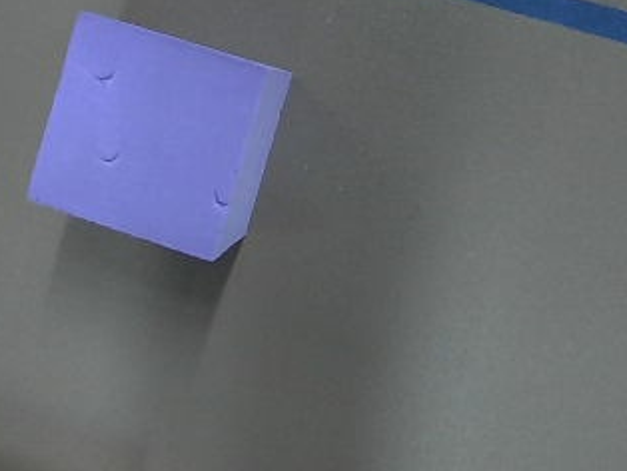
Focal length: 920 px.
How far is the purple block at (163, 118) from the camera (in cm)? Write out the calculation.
True span ≈ 5.9 cm
Edges: (129, 232), (186, 42)
Apparent span = √((186 − 129)² + (232 − 42)²) = 198 px
Distance = focal length × true span ÷ apparent span = 920 × 5.9 ÷ 198 = 27.4 cm
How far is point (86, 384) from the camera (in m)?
0.345
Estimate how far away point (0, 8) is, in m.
0.346
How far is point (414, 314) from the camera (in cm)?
32.2
